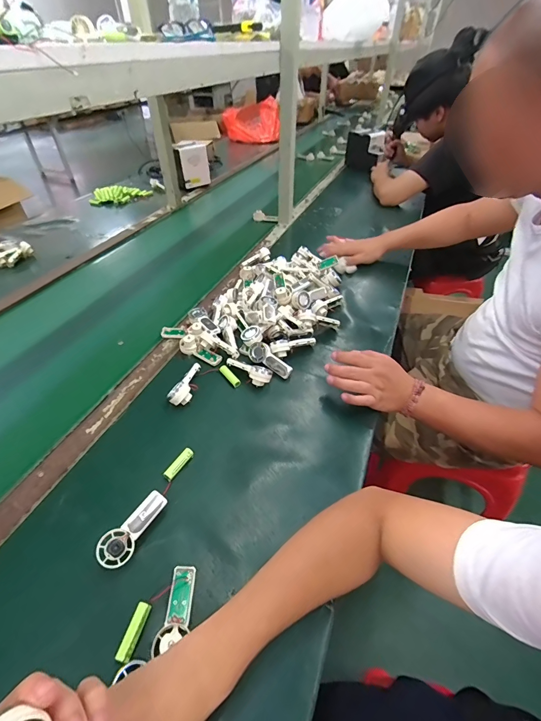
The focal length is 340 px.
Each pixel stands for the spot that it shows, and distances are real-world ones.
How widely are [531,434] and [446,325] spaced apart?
477 millimetres

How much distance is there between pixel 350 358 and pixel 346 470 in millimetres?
183

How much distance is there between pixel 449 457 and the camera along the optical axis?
744 mm

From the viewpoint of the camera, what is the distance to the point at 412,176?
1.15 m

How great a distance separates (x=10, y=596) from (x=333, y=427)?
1.517ft

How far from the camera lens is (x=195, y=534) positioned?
42.9 cm

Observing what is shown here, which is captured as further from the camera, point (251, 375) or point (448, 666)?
point (448, 666)

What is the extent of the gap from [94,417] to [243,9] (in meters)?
1.48

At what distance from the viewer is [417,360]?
87.1 centimetres

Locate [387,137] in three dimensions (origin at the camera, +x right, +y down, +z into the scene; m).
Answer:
(0.512, -0.977, 1.488)

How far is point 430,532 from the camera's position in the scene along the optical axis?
0.32 meters

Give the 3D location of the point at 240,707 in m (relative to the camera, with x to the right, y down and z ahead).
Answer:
(-0.029, 0.331, 0.323)

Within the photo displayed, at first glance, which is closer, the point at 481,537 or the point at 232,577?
the point at 481,537

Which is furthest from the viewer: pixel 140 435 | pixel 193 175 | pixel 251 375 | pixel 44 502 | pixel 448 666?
pixel 193 175

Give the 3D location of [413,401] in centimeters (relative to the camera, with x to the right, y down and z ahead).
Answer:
(23.9, 6.8, 56.5)

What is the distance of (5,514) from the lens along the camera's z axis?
440 mm

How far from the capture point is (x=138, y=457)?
0.52 metres

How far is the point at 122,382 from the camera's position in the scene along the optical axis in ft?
2.07

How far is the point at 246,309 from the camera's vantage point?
71.3 cm

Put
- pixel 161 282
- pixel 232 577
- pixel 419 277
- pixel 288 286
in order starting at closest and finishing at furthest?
pixel 232 577 → pixel 288 286 → pixel 161 282 → pixel 419 277

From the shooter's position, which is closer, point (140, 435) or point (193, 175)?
point (140, 435)

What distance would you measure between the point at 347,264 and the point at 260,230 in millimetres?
428

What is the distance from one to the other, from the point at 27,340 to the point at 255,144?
5.573 ft
